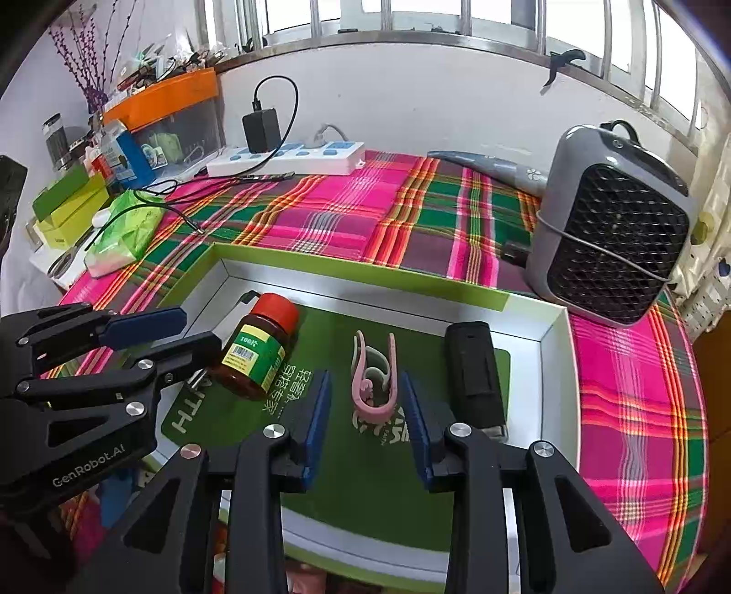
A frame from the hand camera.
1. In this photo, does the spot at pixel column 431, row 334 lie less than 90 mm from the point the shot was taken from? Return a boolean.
False
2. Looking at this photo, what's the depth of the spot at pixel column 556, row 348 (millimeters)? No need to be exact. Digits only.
131
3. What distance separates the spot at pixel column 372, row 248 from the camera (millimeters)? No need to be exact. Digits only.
223
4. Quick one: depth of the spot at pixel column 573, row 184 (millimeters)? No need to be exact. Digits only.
116
